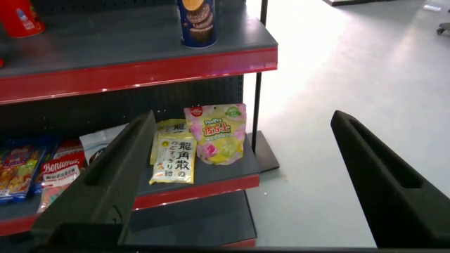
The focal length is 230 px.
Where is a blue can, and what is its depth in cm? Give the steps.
Location: (197, 20)
Edge pixels: (181, 24), (214, 23)
Span in the image = √((214 − 181)² + (24 − 23)²) = 33 px
Physical span ≈ 5.6 cm
Depth = focal length × physical span ÷ span in the image = 230 × 5.6 ÷ 33 = 39.0 cm
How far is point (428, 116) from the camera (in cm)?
173.0
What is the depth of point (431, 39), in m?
2.52
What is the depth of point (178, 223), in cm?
105.1
